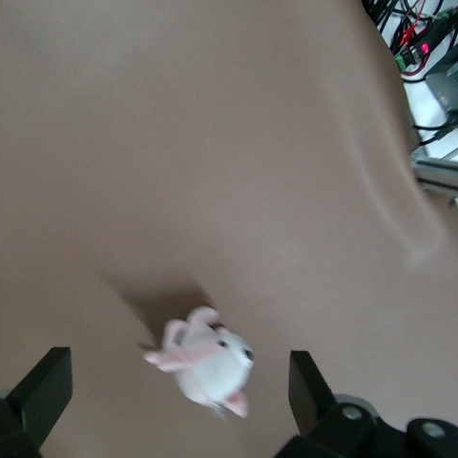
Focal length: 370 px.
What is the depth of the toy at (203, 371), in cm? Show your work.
Real size: about 11.4 cm
Edges: (184, 393), (237, 335)
Size in the image = sqrt((237 - 184)^2 + (393 - 335)^2) = 79 px
Distance from the camera = focal length * real size / size in the image = 370 * 11.4 / 79 = 53.4 cm
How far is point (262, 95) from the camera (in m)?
0.562
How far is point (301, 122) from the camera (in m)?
0.584
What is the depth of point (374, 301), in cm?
70.2
